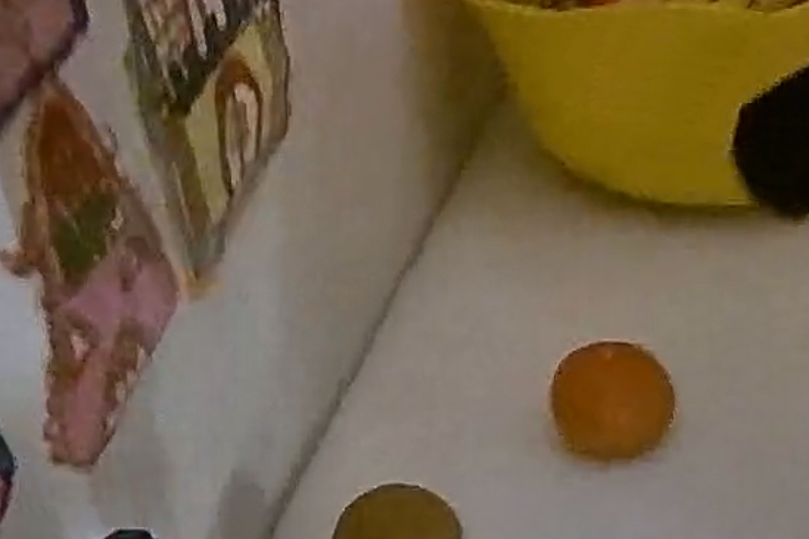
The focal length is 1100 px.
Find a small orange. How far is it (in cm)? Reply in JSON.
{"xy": [612, 395], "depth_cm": 27.7}
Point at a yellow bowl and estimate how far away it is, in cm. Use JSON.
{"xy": [637, 89], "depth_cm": 34.4}
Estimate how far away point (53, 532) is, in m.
0.16
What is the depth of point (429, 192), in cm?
39.8
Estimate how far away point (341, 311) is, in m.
0.31
